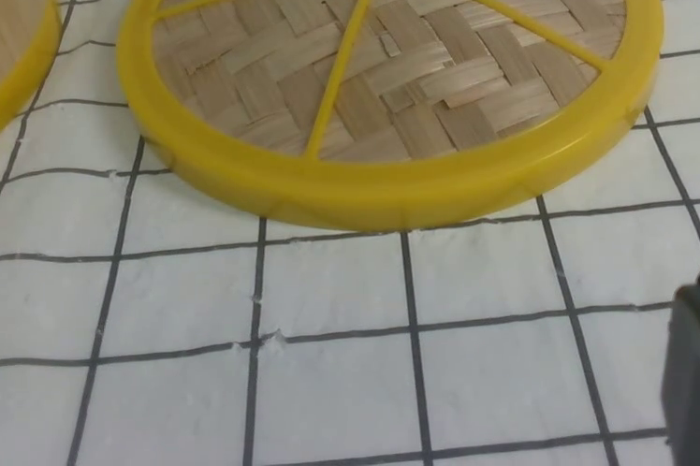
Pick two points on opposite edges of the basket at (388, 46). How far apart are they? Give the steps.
Actual size: about 21.3 cm
Opposite edges: (118, 55), (657, 55)
Size in the image = 657 - 118 = 539 px
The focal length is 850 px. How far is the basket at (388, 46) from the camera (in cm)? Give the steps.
Distance from the camera = focal length * actual size / size in the image = 850 * 21.3 / 539 = 33.6 cm
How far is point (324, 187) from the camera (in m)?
0.28
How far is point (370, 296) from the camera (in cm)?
27.1
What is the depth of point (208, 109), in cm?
31.4
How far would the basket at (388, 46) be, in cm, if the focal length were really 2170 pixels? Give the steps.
Distance from the camera = focal length * actual size / size in the image = 2170 * 21.3 / 539 = 85.8 cm
